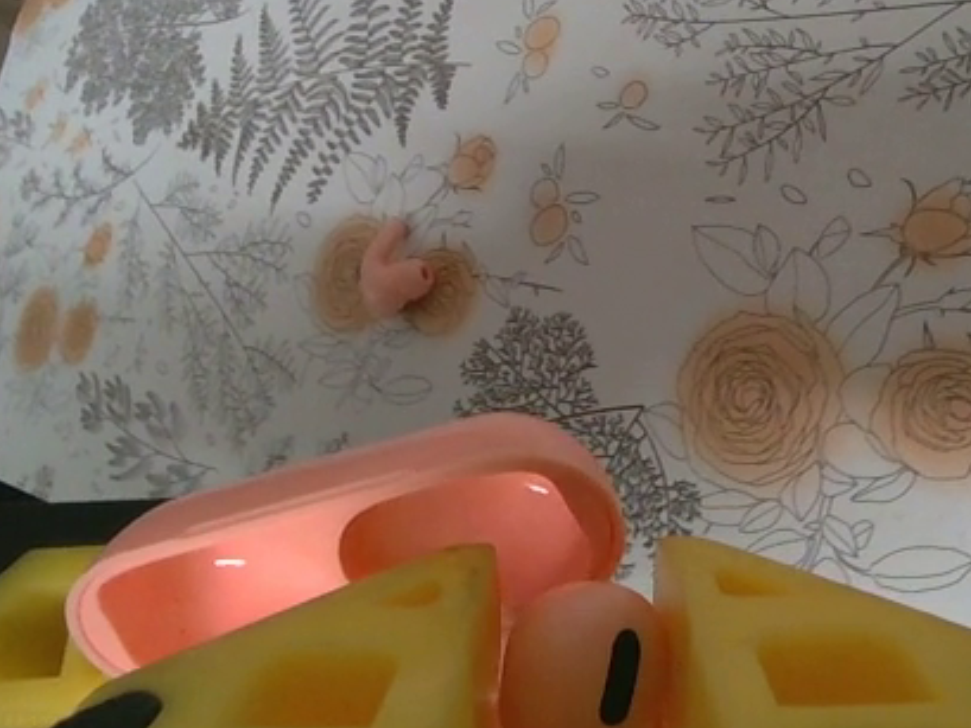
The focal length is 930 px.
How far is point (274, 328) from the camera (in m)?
0.321
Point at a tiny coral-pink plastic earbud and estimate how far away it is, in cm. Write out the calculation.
Pixel: (568, 679)
Opposite edges: (502, 691), (661, 691)
Apparent size = 661 - 502 = 159 px
Actual size ≈ 1.4 cm
Depth = focal length · actual size / apparent size = 930 · 1.4 / 159 = 8.2 cm
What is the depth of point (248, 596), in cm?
9.9
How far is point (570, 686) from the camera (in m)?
0.081
